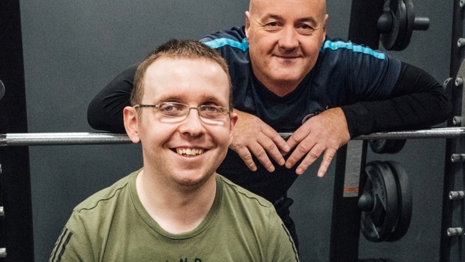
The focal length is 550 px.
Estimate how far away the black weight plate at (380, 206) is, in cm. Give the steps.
Opposite edges: (378, 161), (378, 242)
Real span ≈ 30.3 cm
Apparent span = 242 - 161 = 81 px
Depth = focal length · real span / apparent span = 550 · 30.3 / 81 = 205.7 cm
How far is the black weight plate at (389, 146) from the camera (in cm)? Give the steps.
Opposite edges: (368, 144), (405, 143)
Real span ≈ 13.5 cm
Apparent span = √((405 - 368)² + (144 - 143)²) = 37 px
Depth = focal length · real span / apparent span = 550 · 13.5 / 37 = 200.7 cm
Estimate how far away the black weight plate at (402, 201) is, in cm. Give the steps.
Opposite edges: (396, 161), (397, 241)
Real span ≈ 27.8 cm
Apparent span = √((397 - 396)² + (241 - 161)²) = 80 px
Depth = focal length · real span / apparent span = 550 · 27.8 / 80 = 191.1 cm
